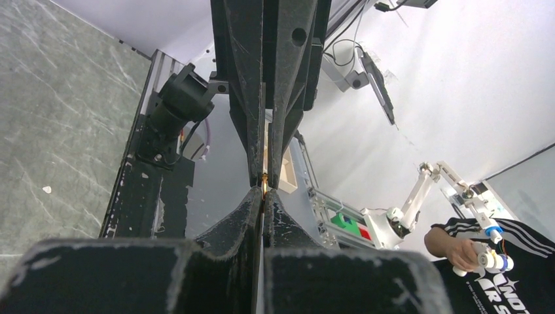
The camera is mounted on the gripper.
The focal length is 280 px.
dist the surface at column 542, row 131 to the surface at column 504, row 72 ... 0.75 m.
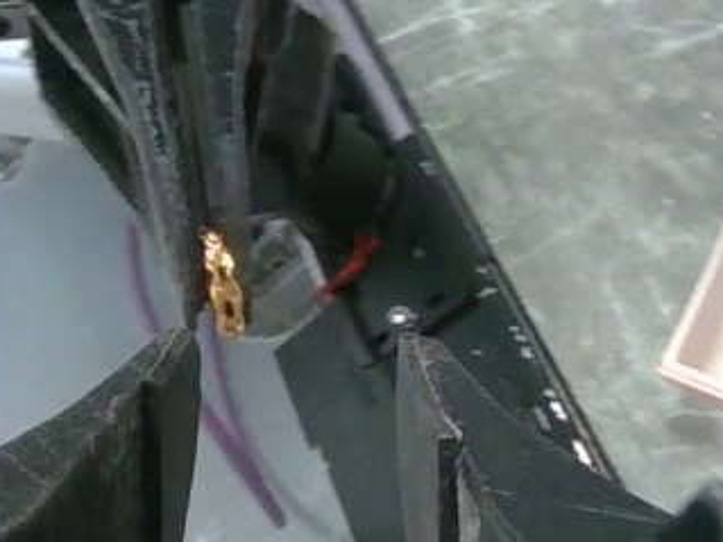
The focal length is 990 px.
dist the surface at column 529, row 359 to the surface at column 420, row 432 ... 0.35 m.
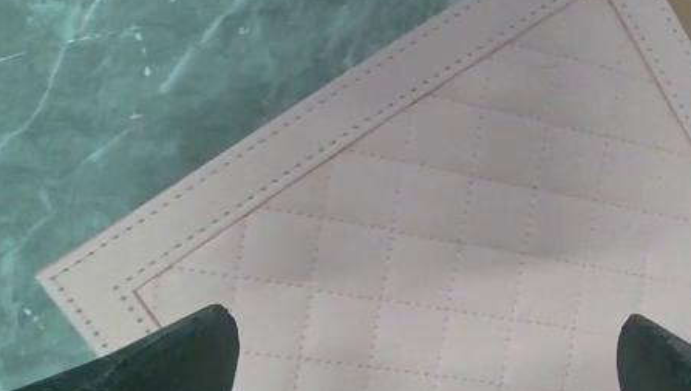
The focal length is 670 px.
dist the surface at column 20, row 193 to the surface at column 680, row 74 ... 0.28 m.
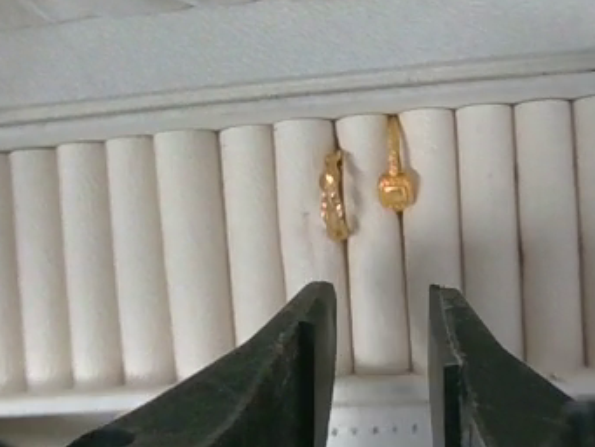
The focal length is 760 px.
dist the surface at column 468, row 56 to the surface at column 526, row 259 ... 0.05 m.
